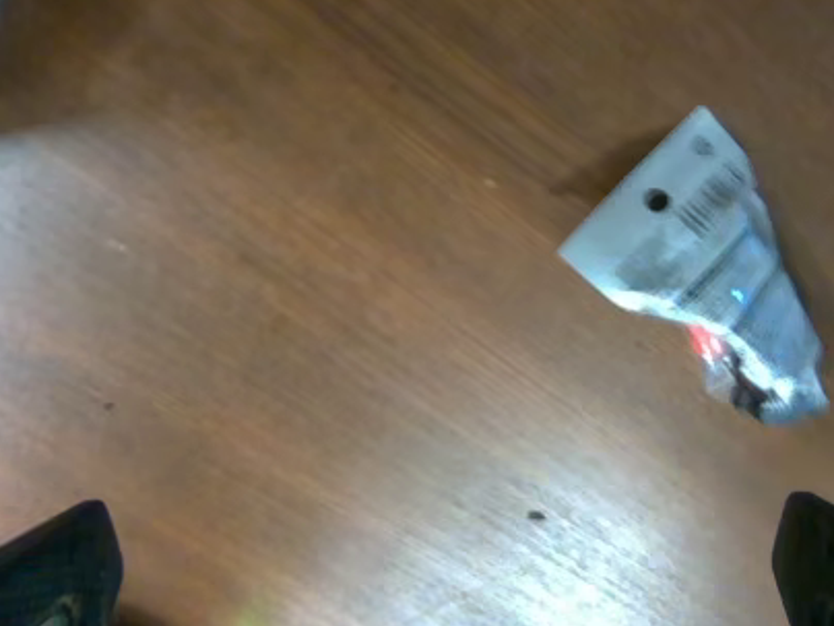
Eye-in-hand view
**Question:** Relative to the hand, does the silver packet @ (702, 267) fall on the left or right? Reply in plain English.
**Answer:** In this image, the silver packet @ (702, 267) sits on the gripper's right.

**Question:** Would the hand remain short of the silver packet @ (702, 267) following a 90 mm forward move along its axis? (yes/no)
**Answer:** yes

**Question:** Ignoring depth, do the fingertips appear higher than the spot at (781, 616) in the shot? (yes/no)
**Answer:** Yes.

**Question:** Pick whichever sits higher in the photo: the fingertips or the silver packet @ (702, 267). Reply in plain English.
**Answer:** The silver packet @ (702, 267) is higher in the photo.

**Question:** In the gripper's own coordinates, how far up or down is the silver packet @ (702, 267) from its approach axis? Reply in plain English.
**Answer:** The gripper's vertical error to the silver packet @ (702, 267), expressed in its own frame, is 28 mm down.

